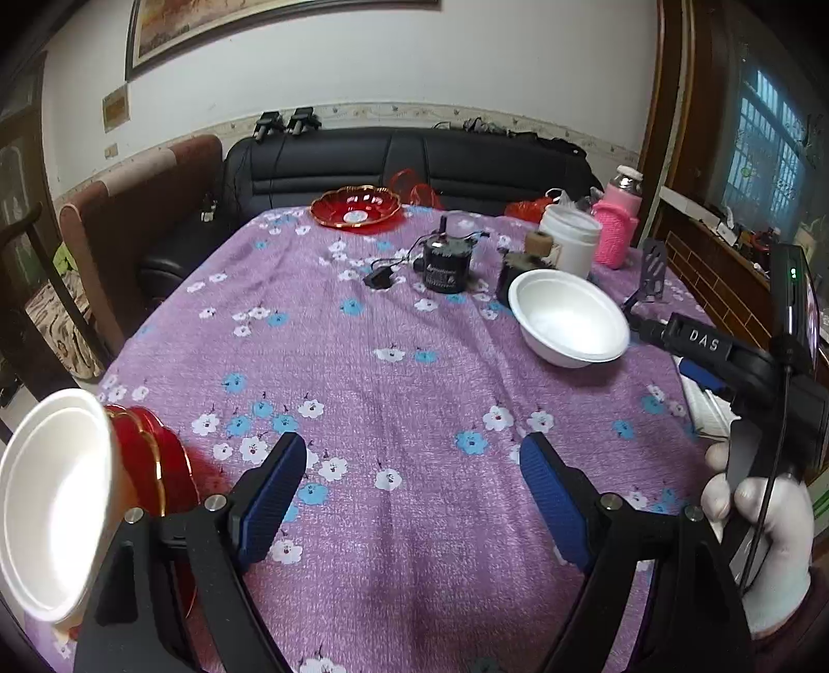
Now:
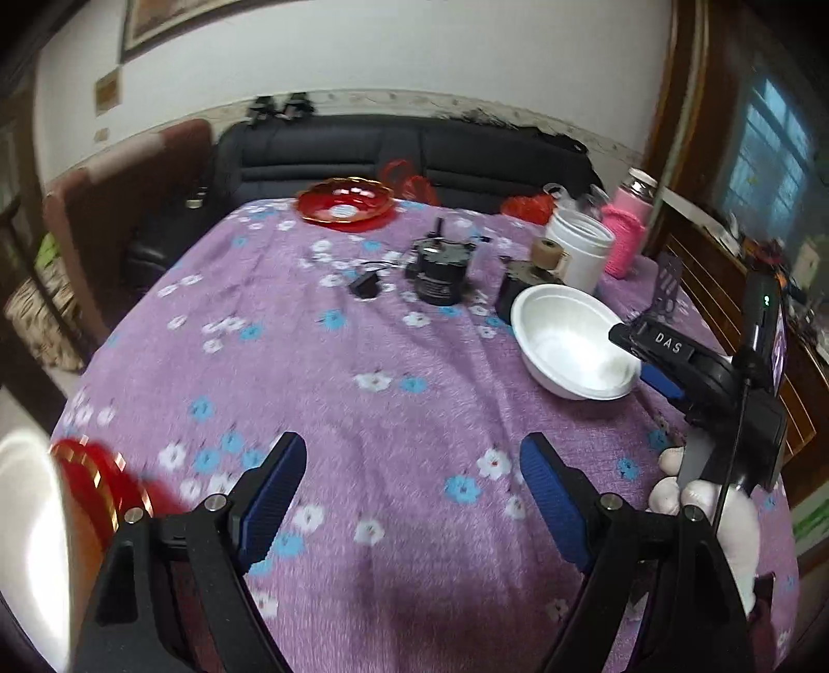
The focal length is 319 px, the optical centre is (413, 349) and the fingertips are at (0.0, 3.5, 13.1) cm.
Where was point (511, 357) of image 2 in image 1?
[512, 334]
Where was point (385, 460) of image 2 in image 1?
[402, 418]
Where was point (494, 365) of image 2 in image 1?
[496, 340]
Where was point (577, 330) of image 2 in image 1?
[572, 308]
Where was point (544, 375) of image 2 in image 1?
[540, 343]
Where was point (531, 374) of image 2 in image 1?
[530, 347]
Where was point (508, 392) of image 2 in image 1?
[508, 362]
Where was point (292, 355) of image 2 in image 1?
[316, 337]
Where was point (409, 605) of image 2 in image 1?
[425, 548]
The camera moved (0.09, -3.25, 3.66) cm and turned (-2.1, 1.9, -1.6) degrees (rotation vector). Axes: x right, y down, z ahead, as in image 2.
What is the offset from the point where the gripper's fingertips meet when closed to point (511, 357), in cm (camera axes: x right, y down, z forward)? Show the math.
In image 1: (512, 334)
Lens distortion: small
With the camera's turn undone = (512, 334) rotated by (2.1, -1.9, 1.6) degrees = (501, 325)
Shift in y = 325 - 357 = -32 px
Pixels from centre = 325 - 349 = -24 px
Depth = (focal length × move down - pixels from centre × move ahead) / shift = (319 × (-3.25) - (-24) × 3.66) / (-32) = (-1036.75 - (-87.84)) / (-32) = -948.91 / (-32) = 29.7 cm
Right of the camera ≈ 9.4 cm
Down from the camera ≈ 0.8 cm
Offset = (right, down, depth) - fingertips = (9.4, 0.8, 29.7) - (0.0, 3.5, 13.1) = (9.4, -2.7, 16.6) cm
If I closed now, would that point be between the fingertips? no
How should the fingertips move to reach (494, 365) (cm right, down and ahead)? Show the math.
In image 1: (496, 340)
Lens distortion: small
With the camera's turn undone = (496, 340) rotated by (2.1, -1.9, 1.6) degrees = (485, 331)
Shift in y = 331 - 365 = -34 px
Pixels from centre = 331 - 349 = -18 px
Depth = (focal length × move down - pixels from centre × move ahead) / shift = (319 × (-3.25) - (-18) × 3.66) / (-34) = (-1036.75 - (-65.88)) / (-34) = -970.87 / (-34) = 28.6 cm
Right of the camera ≈ 7.4 cm
Down from the camera ≈ 1.5 cm
Offset = (right, down, depth) - fingertips = (7.4, 1.5, 28.6) - (0.0, 3.5, 13.1) = (7.4, -2.0, 15.5) cm
If I closed now, would that point be between the fingertips? no
